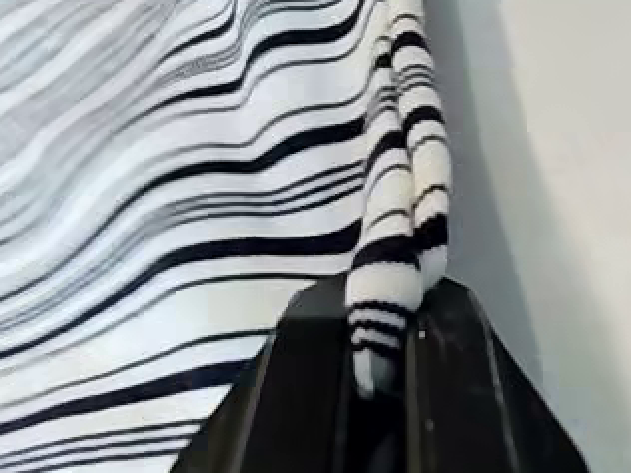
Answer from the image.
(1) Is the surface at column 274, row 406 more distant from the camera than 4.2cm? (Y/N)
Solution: Y
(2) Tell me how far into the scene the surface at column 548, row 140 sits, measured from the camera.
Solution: The surface at column 548, row 140 sits about 11.1cm away.
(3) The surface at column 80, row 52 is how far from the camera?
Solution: Around 22.2cm.
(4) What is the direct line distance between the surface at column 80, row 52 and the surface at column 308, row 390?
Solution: Roughly 19.2cm.
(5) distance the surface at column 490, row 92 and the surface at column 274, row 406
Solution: 8.4cm or so.
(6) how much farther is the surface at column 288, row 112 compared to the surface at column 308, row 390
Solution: The surface at column 288, row 112 is farther by 7.0cm.
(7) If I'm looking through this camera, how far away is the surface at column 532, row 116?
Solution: It's roughly 11.5cm from the lens.
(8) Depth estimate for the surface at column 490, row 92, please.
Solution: 12.1cm or so.
